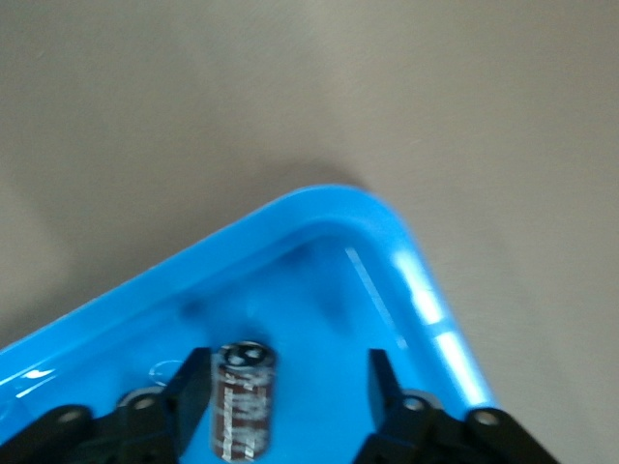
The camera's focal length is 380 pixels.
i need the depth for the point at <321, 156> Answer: About 0.166 m from the camera.
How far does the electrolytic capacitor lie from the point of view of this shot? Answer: Roughly 0.151 m from the viewpoint.
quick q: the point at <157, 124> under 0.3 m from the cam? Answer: Yes
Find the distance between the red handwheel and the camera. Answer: I can't see the red handwheel here.
